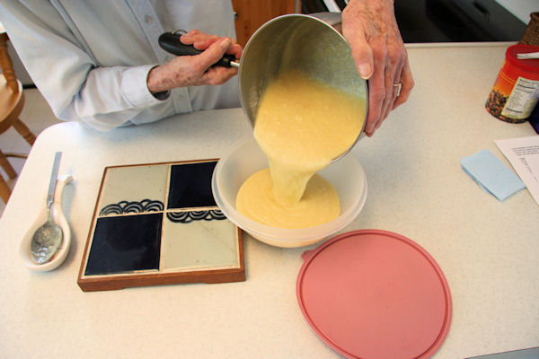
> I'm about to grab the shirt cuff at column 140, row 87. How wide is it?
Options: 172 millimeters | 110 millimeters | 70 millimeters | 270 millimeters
70 millimeters
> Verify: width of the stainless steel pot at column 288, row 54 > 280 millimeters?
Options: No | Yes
No
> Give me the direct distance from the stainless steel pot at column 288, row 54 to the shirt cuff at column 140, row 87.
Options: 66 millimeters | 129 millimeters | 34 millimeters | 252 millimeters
252 millimeters
